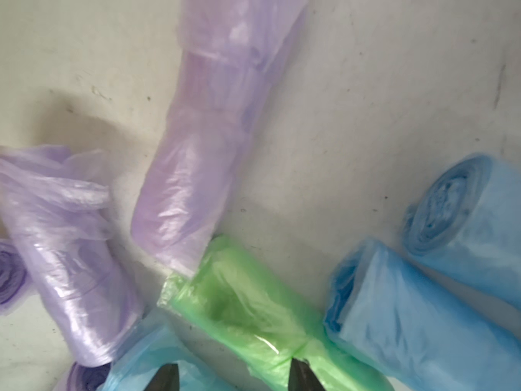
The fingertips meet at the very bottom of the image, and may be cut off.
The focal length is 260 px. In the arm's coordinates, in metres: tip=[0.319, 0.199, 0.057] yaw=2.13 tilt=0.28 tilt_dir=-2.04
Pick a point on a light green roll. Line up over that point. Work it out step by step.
Light green roll: pixel (235, 300)
Where the gripper would land: (241, 344)
Gap right in the image ≈ -0.003 m
Gap up in the image ≈ 0.018 m
Image right, in the arm's axes = (cos(yaw), sin(yaw)) = (cos(2.13), sin(2.13)) = (-0.531, 0.848)
Image up, in the arm's axes = (-sin(yaw), cos(yaw)) = (-0.848, -0.531)
Move = gap right × image right + gap up × image up = -0.003 × (-0.531, 0.848) + 0.018 × (-0.848, -0.531) = (-0.014, -0.012) m
Goal = tip + move = (0.319, 0.199) + (-0.014, -0.012) = (0.305, 0.187) m
Length of the move = √((-0.014)² + (-0.012)²) = 0.018 m
Lined up to begin with (within 0.02 m)? 0.018 < 0.02, so yes
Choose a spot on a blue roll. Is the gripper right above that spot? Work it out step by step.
Blue roll: pixel (396, 320)
Where the gripper would land: (241, 344)
Gap right in the image ≈ 0.058 m
Gap up in the image ≈ 0.021 m
Image right, in the arm's axes = (cos(yaw), sin(yaw)) = (cos(2.13), sin(2.13)) = (-0.531, 0.848)
Image up, in the arm's axes = (-sin(yaw), cos(yaw)) = (-0.848, -0.531)
Move = gap right × image right + gap up × image up = 0.058 × (-0.531, 0.848) + 0.021 × (-0.848, -0.531) = (-0.049, 0.038) m
Goal = tip + move = (0.319, 0.199) + (-0.049, 0.038) = (0.270, 0.237) m
Length of the move = √((-0.049)² + 0.038²) = 0.062 m
Lined up (within 0.02 m)? 0.062 ≥ 0.02, so no
